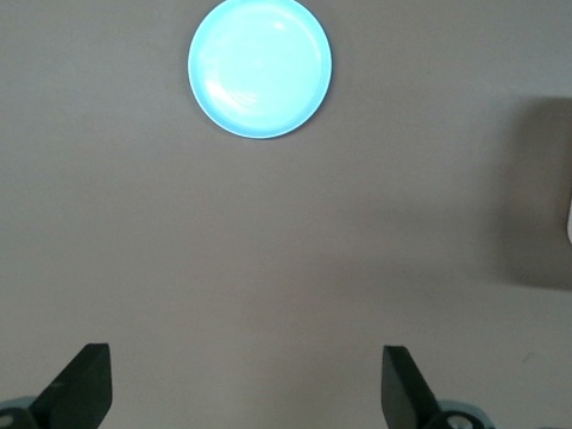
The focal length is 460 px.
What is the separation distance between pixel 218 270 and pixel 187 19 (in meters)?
0.342

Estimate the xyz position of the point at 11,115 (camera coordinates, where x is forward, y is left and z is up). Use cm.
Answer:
(61.8, 37.9, 13.6)

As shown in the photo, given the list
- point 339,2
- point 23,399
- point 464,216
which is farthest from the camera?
point 23,399

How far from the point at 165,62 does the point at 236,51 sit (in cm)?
9.6

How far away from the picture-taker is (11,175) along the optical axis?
0.632 meters

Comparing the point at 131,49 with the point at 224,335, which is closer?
the point at 131,49

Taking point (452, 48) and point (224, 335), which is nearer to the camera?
point (452, 48)

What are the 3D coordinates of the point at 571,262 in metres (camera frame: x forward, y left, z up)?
(0.638, -0.390, -0.065)

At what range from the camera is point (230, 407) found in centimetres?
68.1

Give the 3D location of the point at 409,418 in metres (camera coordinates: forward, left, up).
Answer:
(0.123, -0.032, -0.053)

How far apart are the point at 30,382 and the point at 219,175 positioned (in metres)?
0.423

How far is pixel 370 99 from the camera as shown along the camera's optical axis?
60.7 cm

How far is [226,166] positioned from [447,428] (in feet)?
1.782

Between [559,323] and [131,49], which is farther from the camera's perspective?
[559,323]

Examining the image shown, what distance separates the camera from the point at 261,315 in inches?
25.90

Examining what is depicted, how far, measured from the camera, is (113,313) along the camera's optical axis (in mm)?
661

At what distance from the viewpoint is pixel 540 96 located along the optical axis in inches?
23.74

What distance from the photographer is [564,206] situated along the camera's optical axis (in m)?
0.625

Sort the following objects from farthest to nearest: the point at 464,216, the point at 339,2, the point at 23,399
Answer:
the point at 23,399 → the point at 464,216 → the point at 339,2

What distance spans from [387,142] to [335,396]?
370 mm

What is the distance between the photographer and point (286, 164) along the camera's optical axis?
24.54 inches

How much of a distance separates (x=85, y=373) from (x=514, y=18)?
649mm

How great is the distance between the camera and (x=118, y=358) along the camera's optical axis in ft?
2.205
